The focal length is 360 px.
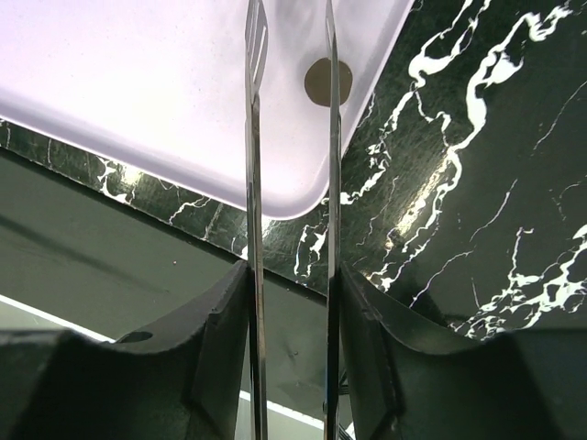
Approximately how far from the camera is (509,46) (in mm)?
219

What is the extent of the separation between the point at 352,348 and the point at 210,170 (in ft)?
0.586

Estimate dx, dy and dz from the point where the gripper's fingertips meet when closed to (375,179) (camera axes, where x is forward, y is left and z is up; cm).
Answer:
(10.5, -5.7, 5.1)

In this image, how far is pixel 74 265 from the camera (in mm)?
285

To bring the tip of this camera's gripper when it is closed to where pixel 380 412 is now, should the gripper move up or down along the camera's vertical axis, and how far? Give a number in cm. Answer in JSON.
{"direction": "down", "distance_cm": 2.0}

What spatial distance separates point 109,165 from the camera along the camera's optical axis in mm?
255

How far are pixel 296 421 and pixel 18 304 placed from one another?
0.270 metres

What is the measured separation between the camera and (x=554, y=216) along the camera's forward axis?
10.30 inches

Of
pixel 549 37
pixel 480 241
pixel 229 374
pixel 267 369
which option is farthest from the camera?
pixel 267 369

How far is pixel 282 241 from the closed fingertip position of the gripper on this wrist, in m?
0.127

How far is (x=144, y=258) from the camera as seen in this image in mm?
282

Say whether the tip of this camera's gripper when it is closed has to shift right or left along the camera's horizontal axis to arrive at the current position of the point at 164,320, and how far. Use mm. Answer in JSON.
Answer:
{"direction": "left", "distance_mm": 31}

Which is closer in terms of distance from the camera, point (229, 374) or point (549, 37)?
point (229, 374)

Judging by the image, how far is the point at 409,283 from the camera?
28.7 cm

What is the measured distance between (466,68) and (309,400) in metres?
0.300

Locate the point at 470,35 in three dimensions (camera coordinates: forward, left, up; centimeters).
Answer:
(21.7, -10.6, 11.5)

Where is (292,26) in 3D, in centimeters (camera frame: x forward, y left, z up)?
(21.5, 0.3, 11.9)

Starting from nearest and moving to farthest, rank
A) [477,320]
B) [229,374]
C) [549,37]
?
[229,374]
[549,37]
[477,320]

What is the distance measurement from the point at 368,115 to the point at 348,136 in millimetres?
21

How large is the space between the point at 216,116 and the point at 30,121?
0.407 ft

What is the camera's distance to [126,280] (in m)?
0.289

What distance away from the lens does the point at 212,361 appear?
0.274 ft

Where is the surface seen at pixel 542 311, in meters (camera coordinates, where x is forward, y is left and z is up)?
(0.294, -0.203, -0.072)

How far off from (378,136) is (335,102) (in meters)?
0.040

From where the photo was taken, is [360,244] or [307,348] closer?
[360,244]

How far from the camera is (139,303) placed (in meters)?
0.297

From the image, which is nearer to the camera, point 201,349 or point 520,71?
point 201,349
